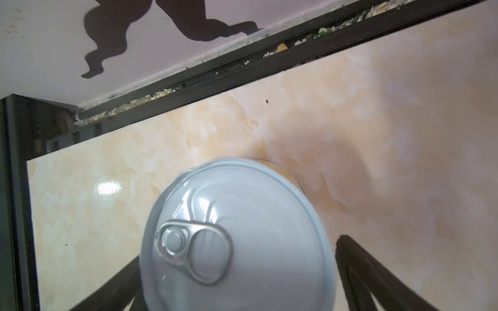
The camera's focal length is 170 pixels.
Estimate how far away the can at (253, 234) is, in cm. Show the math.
True size ≈ 7.4 cm
Edges: (144, 234), (326, 234)
Size in pixels = 326 - 144 = 182 px
Depth = focal length * true size / size in pixels = 170 * 7.4 / 182 = 6.9 cm
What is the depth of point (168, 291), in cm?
7.1
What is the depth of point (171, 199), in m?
0.073
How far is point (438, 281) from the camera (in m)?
0.103
